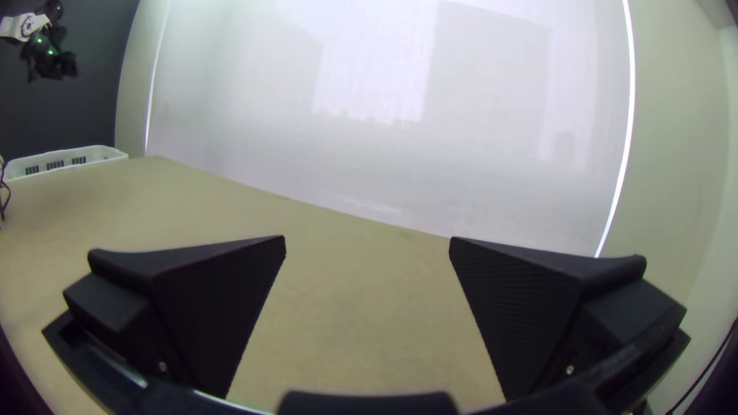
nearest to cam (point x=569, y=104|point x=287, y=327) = point x=287, y=327
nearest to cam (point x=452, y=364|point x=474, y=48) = point x=452, y=364
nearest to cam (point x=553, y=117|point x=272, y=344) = point x=272, y=344
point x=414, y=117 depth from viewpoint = 62.9 cm
